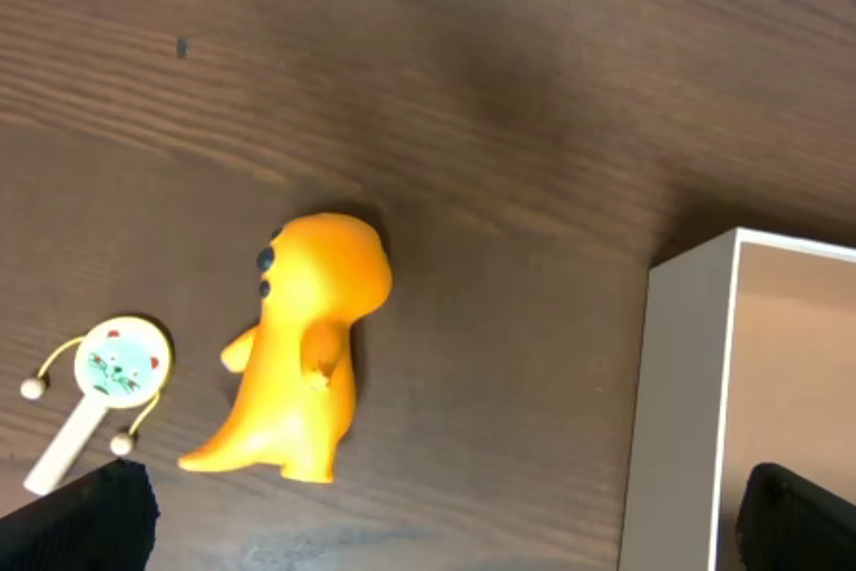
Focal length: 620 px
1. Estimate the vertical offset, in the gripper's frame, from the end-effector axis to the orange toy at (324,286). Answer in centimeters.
In the tool frame, the vertical correction needed to align with the orange toy at (324,286) is 6.9 centimetres down.
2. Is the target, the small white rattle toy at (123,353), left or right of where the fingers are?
The small white rattle toy at (123,353) is positioned to the gripper's left.
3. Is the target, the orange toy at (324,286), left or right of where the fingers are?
The orange toy at (324,286) is positioned to the gripper's left.
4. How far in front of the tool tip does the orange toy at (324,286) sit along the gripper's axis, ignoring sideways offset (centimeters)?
Only counting the approach direction, the orange toy at (324,286) is forward of the fingertip plane by 20.6 centimetres.
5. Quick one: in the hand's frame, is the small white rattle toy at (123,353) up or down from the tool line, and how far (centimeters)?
The TCP, moving up or down in the end effector's frame to center on the small white rattle toy at (123,353), needs to go 11.8 centimetres down.
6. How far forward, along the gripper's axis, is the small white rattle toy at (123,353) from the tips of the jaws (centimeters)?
Depth-wise, along the approach, the small white rattle toy at (123,353) lies in front of the fingers by 22.0 centimetres.
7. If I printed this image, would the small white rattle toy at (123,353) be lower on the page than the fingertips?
No.
